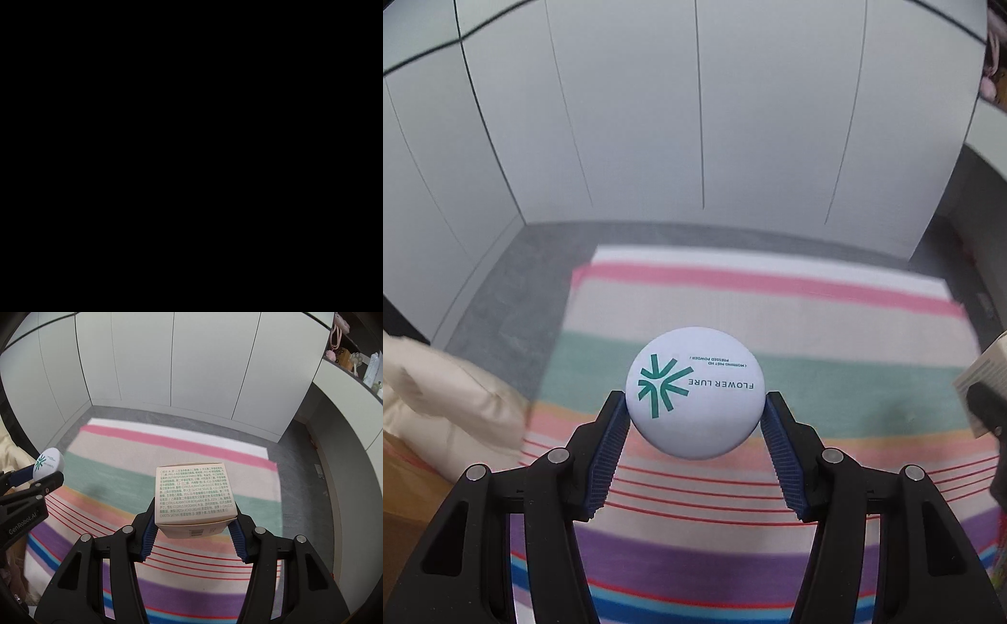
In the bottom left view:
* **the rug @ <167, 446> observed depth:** 0.34 metres
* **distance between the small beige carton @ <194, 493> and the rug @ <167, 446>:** 0.26 metres
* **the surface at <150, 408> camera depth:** 1.12 metres
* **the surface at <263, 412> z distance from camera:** 0.91 metres
